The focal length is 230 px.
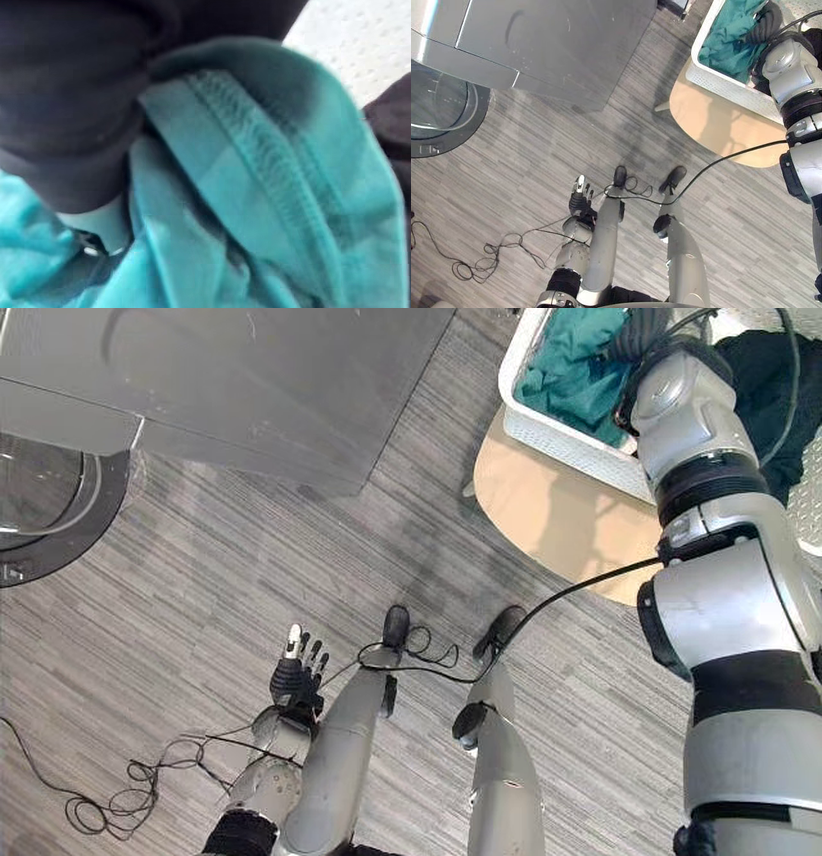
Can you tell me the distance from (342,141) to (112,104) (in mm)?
85

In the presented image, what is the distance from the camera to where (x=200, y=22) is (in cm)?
7.5

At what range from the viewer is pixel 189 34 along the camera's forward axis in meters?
0.076

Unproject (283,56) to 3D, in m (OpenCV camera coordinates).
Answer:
(0.028, -0.036, 0.088)

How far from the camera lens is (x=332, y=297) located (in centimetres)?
9.8

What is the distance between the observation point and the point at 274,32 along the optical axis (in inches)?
3.44

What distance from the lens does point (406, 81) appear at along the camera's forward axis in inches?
6.79

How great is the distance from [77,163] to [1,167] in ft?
0.075

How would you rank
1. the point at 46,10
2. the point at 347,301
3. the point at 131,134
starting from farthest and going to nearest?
the point at 347,301 → the point at 131,134 → the point at 46,10

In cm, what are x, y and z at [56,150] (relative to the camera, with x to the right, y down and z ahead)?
(-4.4, -0.1, 6.4)

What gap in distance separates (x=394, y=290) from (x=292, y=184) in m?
0.073

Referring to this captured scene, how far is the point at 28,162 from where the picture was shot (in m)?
0.065

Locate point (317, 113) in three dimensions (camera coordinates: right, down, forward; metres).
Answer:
(0.042, -0.015, 0.090)

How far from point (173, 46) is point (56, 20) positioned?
0.037 meters

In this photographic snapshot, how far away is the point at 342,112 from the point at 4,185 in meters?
0.135

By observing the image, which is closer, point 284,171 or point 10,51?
point 10,51

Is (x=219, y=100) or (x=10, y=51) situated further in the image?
(x=219, y=100)

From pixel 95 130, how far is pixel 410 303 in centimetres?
14.6

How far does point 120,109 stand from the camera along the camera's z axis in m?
0.066

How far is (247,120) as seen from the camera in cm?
8.1

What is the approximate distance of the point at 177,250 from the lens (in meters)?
0.073

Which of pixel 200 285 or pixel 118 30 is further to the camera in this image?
pixel 200 285

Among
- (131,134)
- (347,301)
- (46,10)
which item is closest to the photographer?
(46,10)
